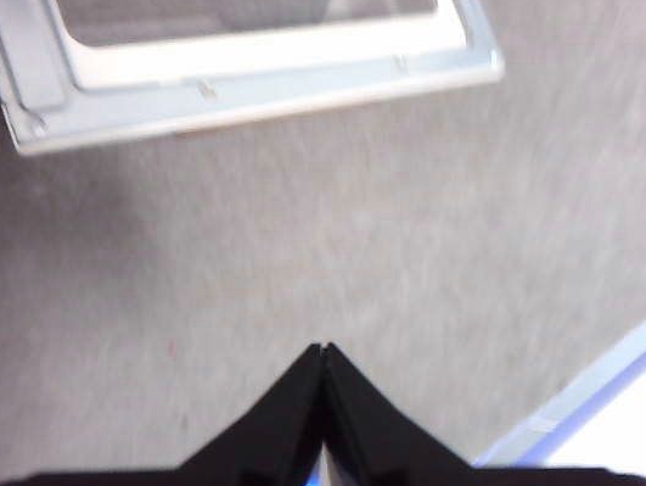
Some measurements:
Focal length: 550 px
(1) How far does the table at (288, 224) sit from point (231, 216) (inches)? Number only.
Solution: 1.4
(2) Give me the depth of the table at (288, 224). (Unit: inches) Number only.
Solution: 12.6
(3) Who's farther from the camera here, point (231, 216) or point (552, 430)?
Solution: point (552, 430)
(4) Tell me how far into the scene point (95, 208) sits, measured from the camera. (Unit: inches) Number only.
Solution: 10.6
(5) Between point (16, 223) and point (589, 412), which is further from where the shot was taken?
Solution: point (589, 412)
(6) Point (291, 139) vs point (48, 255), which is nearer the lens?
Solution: point (48, 255)
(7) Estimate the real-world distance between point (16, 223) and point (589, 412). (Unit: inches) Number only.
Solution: 15.7
